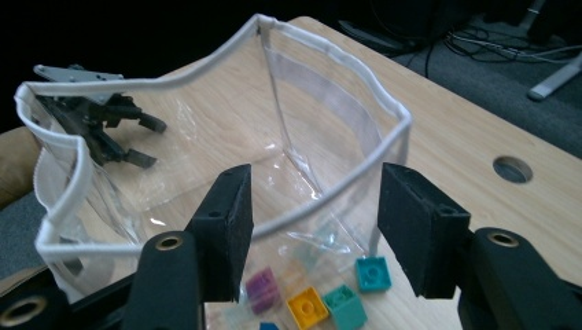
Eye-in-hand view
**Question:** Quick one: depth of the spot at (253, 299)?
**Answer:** 30.2 centimeters.

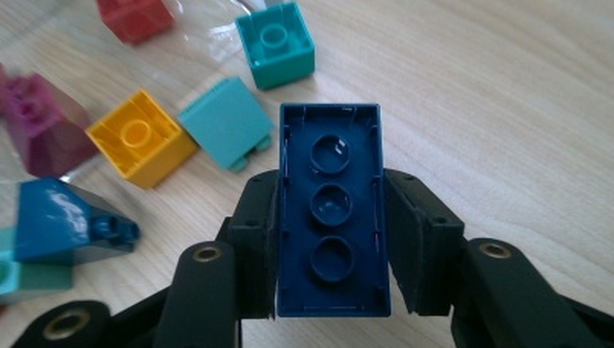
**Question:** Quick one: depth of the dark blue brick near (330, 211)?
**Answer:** 10.0 centimeters.

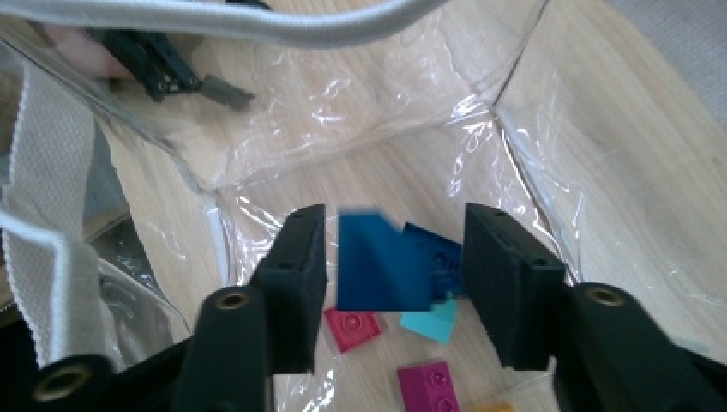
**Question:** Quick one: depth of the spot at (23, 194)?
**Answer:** 12.5 centimeters.

